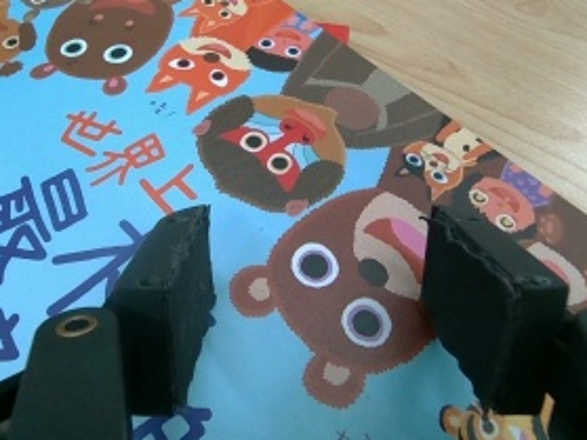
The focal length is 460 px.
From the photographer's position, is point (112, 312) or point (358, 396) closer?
point (112, 312)

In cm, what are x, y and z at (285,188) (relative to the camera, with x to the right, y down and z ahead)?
(-0.2, -0.9, 12.5)

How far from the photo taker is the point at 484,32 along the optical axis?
0.192 metres

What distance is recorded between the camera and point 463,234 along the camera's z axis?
0.081 meters

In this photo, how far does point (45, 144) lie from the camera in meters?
0.131

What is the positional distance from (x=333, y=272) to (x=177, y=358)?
5.3 cm

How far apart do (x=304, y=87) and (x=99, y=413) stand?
0.118m

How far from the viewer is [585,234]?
119 mm

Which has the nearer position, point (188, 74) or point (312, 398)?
point (312, 398)

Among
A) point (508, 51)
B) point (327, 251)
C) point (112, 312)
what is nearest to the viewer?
point (112, 312)

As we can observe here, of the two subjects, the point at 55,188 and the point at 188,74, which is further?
the point at 188,74

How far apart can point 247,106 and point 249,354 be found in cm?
7.5

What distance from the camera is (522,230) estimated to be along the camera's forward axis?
0.119m

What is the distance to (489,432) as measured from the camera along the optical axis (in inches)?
3.74

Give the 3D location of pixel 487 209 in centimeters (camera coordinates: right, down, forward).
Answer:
(5.1, -0.3, 12.2)

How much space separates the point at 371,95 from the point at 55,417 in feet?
0.404

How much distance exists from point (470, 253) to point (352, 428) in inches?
1.77

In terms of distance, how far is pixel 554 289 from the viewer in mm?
65

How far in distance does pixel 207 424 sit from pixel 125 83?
0.347ft

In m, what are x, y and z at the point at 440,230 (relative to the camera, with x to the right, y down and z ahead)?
(0.027, 0.002, 0.086)

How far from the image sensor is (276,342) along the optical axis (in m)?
0.104

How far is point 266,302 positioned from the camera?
108 mm

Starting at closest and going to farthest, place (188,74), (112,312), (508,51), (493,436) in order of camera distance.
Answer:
(112,312) < (493,436) < (188,74) < (508,51)
